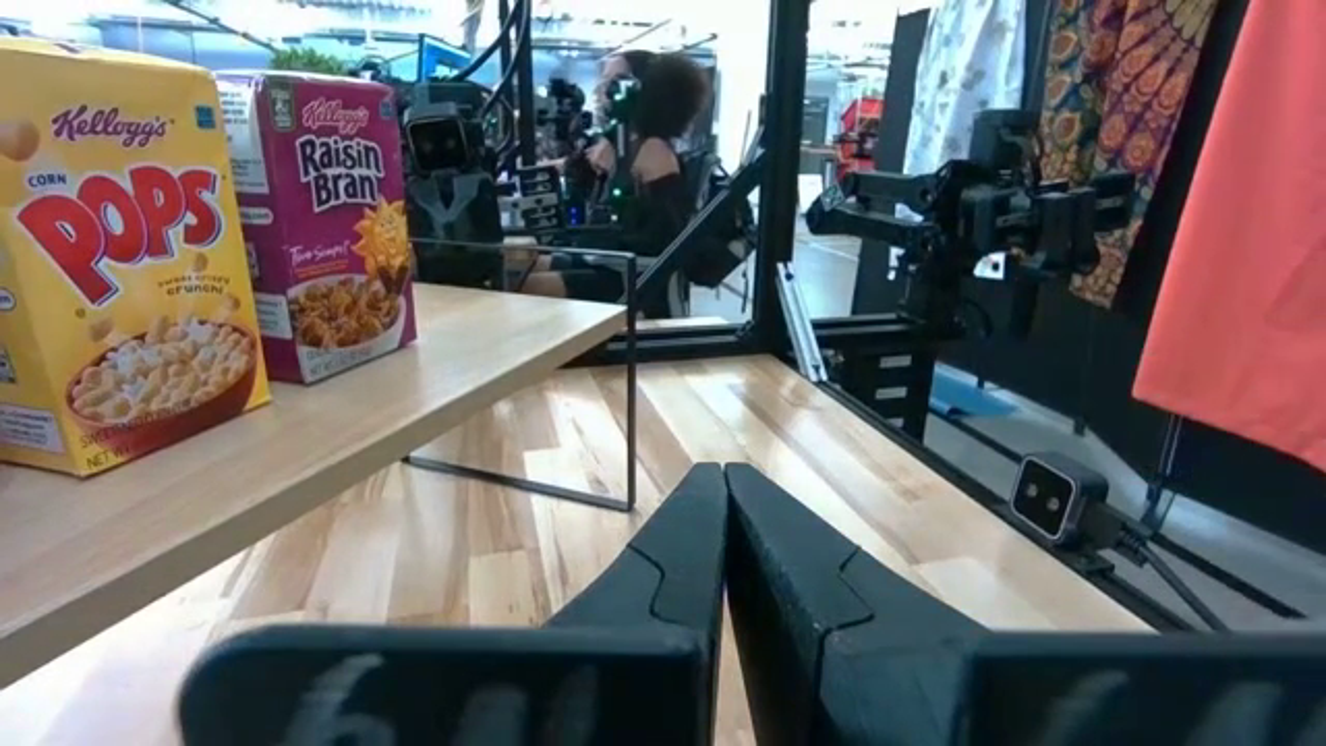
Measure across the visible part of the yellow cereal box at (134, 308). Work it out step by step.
True span ≈ 12.7 cm
Edges: (134, 54), (134, 456)
Span in pixels = 456 − 54 = 402 px
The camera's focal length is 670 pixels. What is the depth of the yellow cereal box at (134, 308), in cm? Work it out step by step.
Distance from the camera = focal length × true span ÷ span in pixels = 670 × 12.7 ÷ 402 = 21.2 cm
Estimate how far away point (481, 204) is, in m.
0.538
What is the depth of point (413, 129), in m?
0.540
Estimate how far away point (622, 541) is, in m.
0.450
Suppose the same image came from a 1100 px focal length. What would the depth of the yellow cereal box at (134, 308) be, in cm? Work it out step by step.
Distance from the camera = focal length × true span ÷ span in pixels = 1100 × 12.7 ÷ 402 = 34.8 cm
